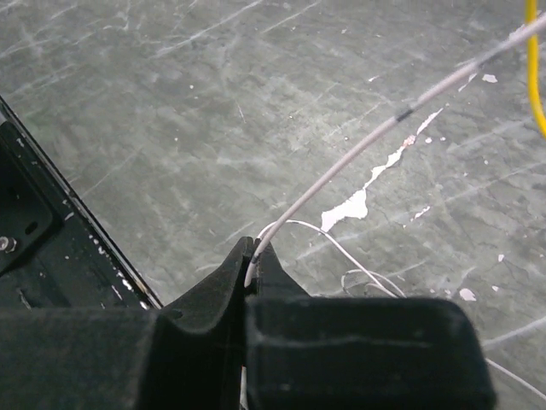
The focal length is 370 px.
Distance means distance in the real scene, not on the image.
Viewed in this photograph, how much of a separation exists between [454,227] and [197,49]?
0.229m

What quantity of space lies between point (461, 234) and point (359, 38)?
0.510 ft

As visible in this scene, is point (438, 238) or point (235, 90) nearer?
point (438, 238)

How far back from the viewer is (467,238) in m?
0.215

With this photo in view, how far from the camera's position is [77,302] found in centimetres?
24.3

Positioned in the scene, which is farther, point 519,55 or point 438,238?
point 519,55

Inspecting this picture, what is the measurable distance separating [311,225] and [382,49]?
13.7 cm

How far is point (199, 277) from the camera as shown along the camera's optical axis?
0.237 metres

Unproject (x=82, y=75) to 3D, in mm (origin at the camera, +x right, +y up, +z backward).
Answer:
(-160, 108, -307)

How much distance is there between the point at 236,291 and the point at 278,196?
0.514 ft

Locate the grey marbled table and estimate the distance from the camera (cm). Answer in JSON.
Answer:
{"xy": [158, 111], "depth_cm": 28.2}

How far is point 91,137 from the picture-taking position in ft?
0.938

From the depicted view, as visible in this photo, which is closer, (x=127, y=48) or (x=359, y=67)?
(x=359, y=67)

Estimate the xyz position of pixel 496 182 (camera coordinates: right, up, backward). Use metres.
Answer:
(0.135, 0.014, -0.222)

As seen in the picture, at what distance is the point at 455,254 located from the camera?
0.214 metres

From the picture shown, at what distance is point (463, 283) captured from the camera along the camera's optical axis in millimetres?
208

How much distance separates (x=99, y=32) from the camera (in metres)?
0.318

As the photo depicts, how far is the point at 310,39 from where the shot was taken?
0.276m
